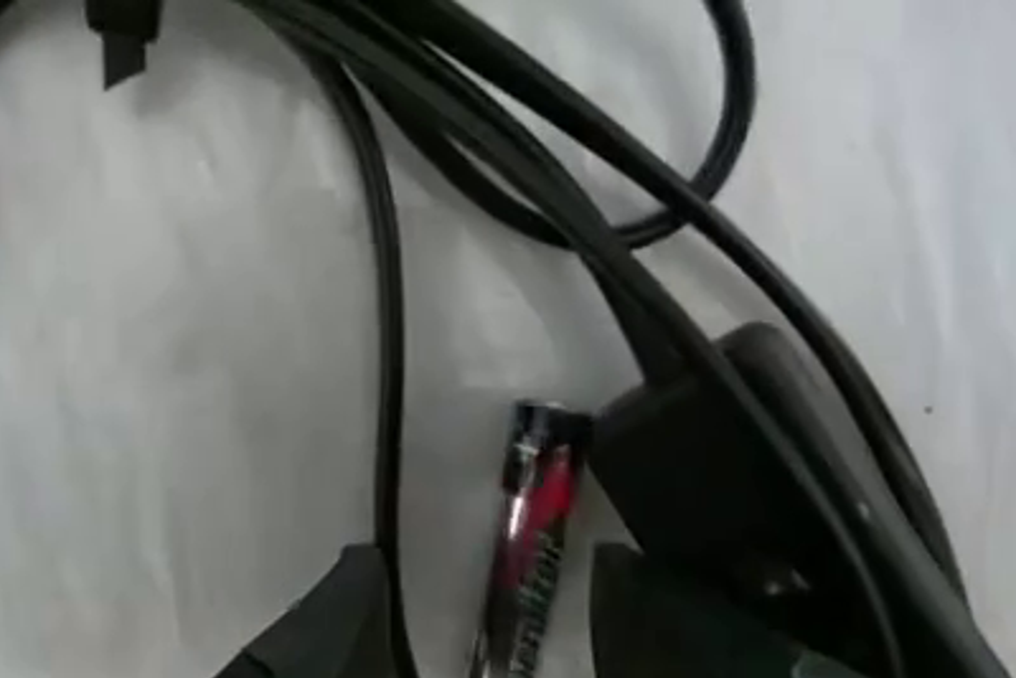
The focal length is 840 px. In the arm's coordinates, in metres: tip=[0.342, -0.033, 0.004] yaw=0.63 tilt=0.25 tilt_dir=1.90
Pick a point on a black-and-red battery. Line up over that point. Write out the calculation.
Black-and-red battery: pixel (521, 559)
Going straight down, the gripper lands at: (490, 577)
Error right in the image: about 0.005 m
Error up in the image: about 0.003 m
Image right, in the arm's axes = (cos(yaw), sin(yaw)) = (cos(0.63), sin(0.63)) = (0.808, 0.589)
Image up, in the arm's axes = (-sin(yaw), cos(yaw)) = (-0.589, 0.808)
Move = error right * image right + error up * image up = 0.005 * (0.808, 0.589) + 0.003 * (-0.589, 0.808) = (0.002, 0.005) m
New position = tip + move = (0.342, -0.033) + (0.002, 0.005) = (0.344, -0.028) m
Length of the move = sqrt(0.002^2 + 0.005^2) = 0.005 m
Lined up before the move (within 0.02 m)? 0.005 < 0.02, so yes
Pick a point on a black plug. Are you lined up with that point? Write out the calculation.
Black plug: pixel (765, 496)
Going straight down, the gripper lands at: (490, 577)
Error right in the image: about 0.031 m
Error up in the image: about 0.015 m
Image right, in the arm's axes = (cos(yaw), sin(yaw)) = (cos(0.63), sin(0.63)) = (0.808, 0.589)
Image up, in the arm's axes = (-sin(yaw), cos(yaw)) = (-0.589, 0.808)
Move = error right * image right + error up * image up = 0.031 * (0.808, 0.589) + 0.015 * (-0.589, 0.808) = (0.016, 0.030) m
New position = tip + move = (0.342, -0.033) + (0.016, 0.030) = (0.358, -0.003) m
Length of the move = sqrt(0.016^2 + 0.030^2) = 0.034 m
Lined up (within 0.02 m)? 0.034 >= 0.02, so no
